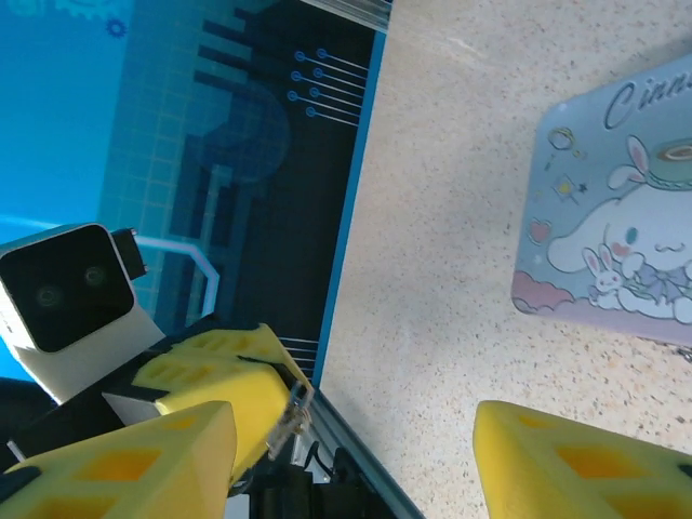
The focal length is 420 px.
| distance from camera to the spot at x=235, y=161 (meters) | 0.751 |
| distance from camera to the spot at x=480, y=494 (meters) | 0.358 |
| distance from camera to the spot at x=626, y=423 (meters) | 0.258 |
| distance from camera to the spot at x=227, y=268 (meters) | 0.762 |
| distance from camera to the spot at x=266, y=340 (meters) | 0.154 |
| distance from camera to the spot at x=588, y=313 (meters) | 0.212 |
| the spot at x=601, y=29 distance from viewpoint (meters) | 0.324 |
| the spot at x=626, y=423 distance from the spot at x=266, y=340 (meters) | 0.237 |
